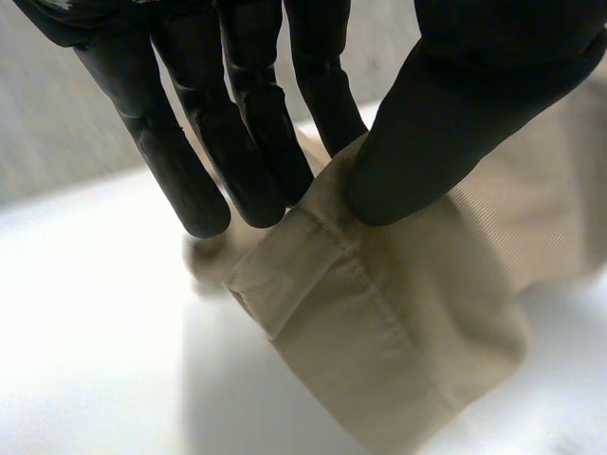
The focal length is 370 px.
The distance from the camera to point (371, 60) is 0.716 metres.
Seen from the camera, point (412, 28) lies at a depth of 0.713 metres.
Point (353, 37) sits 0.689 metres from the camera.
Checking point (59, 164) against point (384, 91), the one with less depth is point (59, 164).
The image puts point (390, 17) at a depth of 0.691 metres.
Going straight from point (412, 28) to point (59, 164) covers 0.696 metres.
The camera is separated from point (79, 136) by 0.637 metres.
